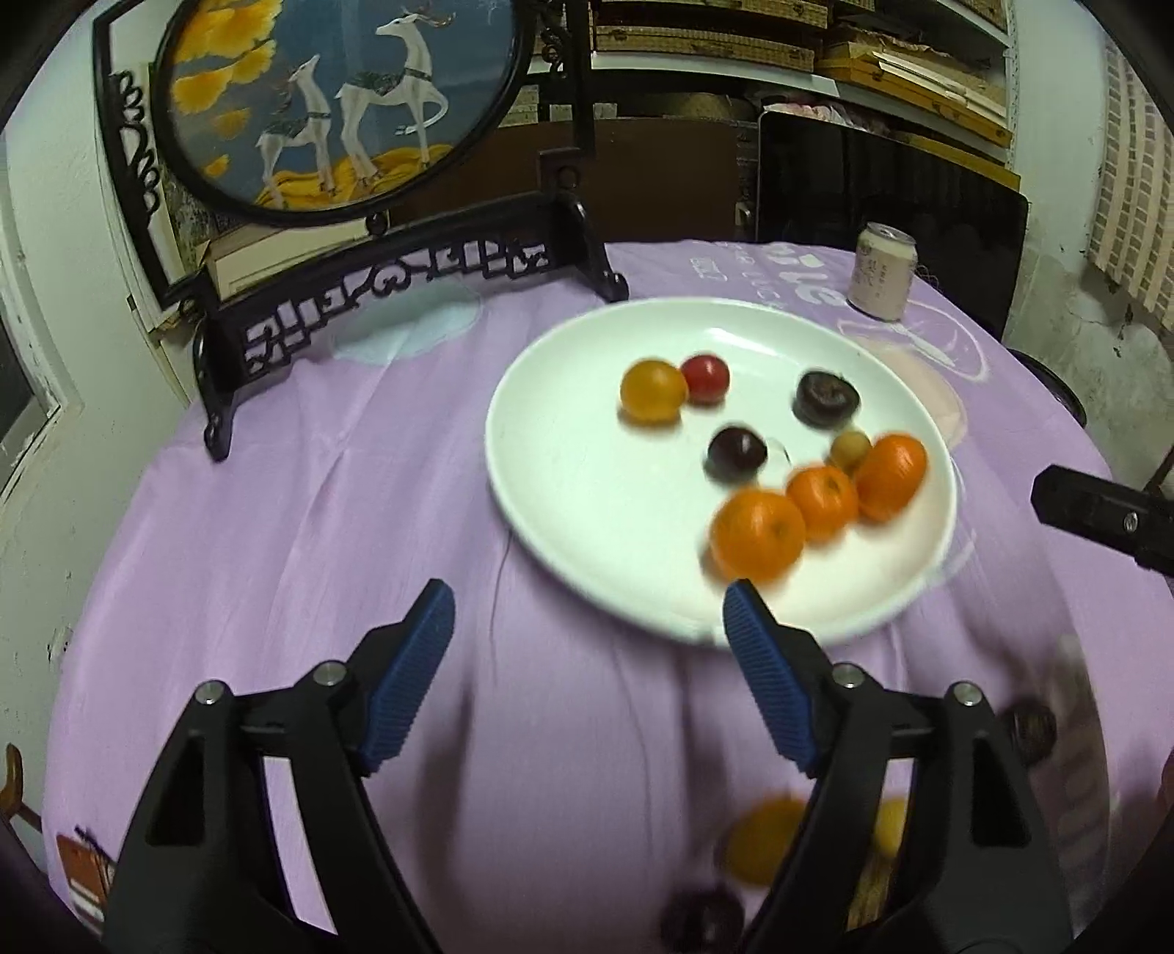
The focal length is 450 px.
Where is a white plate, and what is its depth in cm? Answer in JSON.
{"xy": [613, 505], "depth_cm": 21.8}
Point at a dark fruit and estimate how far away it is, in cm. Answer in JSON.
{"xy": [735, 455], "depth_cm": 20.8}
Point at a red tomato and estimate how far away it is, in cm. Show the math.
Location: (706, 376)
Opposite edges: (700, 354), (714, 404)
Size in the image = √((714 - 700)² + (404 - 354)²) = 52 px
Physical size ≈ 3.0 cm
Depth = focal length × physical size / size in the image = 450 × 3.0 / 52 = 26.0 cm
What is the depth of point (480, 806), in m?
0.126
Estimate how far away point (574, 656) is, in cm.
17.0
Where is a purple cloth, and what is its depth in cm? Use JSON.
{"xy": [572, 770], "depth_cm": 13.7}
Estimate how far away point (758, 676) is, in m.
0.088
